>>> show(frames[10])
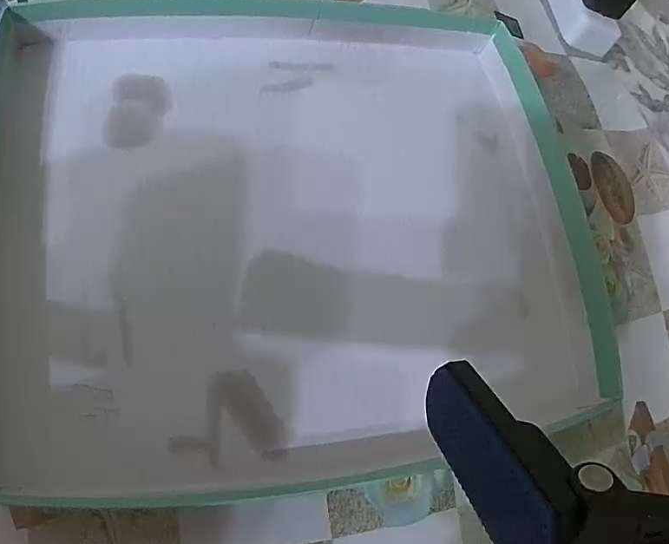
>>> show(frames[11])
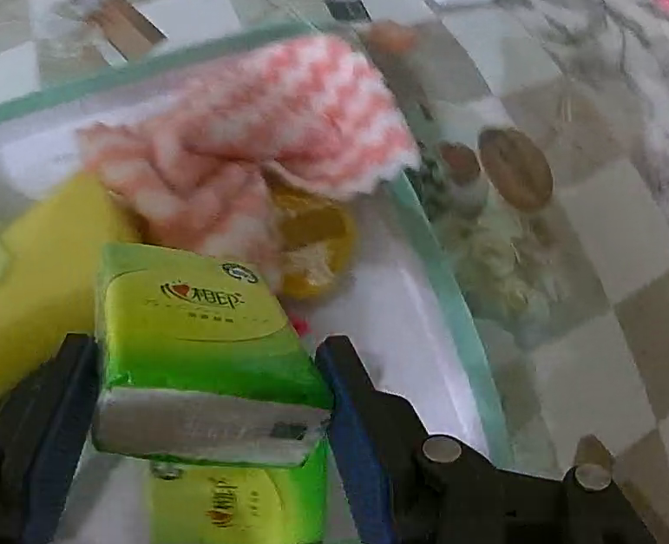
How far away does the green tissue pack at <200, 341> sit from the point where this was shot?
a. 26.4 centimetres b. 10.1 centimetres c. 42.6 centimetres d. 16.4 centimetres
b
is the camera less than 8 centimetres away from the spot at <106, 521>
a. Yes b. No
b
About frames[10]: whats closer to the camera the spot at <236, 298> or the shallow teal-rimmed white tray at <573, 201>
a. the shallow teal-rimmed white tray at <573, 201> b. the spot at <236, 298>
b
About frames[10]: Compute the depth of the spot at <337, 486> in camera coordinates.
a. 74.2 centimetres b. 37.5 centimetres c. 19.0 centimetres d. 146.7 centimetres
c
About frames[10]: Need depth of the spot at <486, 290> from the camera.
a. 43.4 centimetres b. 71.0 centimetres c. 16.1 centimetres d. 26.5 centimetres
d
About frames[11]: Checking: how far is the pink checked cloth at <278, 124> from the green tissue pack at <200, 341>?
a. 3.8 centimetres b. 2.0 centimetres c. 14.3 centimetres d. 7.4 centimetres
c
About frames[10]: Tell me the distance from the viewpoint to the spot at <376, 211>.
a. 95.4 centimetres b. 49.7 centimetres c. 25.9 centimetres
c
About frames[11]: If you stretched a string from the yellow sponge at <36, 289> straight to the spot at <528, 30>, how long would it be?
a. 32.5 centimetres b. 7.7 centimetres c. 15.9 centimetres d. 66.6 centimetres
a
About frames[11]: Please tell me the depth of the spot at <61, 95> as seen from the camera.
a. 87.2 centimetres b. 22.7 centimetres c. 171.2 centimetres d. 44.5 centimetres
b
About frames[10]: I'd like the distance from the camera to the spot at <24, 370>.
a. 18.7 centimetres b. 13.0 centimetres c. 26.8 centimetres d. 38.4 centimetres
a
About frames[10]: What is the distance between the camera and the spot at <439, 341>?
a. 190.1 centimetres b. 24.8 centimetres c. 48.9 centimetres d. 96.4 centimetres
b
